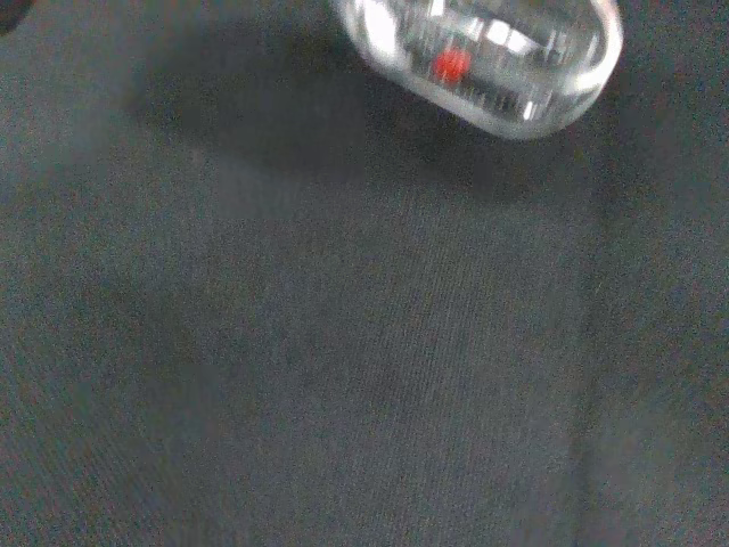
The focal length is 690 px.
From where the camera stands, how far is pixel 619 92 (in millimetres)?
162
